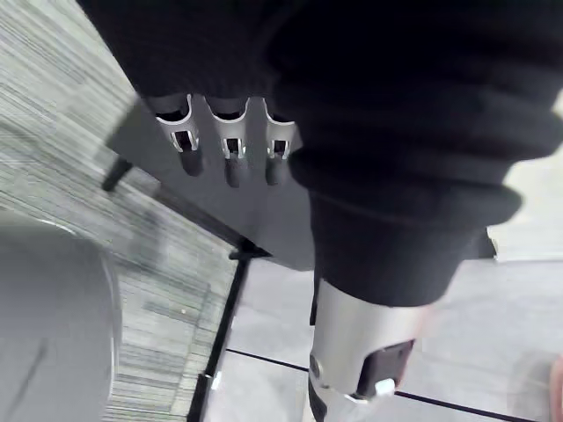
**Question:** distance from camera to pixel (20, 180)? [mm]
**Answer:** 490mm

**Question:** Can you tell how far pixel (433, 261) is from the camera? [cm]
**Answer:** 5.8cm

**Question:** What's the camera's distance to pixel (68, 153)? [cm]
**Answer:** 55.0cm

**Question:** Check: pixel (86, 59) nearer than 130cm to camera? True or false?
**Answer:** true

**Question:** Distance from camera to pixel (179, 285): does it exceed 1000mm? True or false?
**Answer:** false

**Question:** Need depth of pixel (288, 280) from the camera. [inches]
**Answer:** 26.1in

